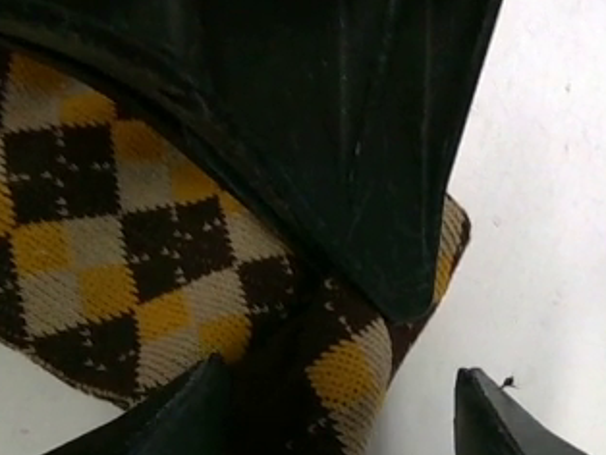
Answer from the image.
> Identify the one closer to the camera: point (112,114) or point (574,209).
Point (112,114)
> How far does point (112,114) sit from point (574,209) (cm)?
14.0 cm
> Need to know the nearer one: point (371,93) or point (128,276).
Point (371,93)
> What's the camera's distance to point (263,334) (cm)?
16.7 cm
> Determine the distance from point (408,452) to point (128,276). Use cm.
8.0 cm
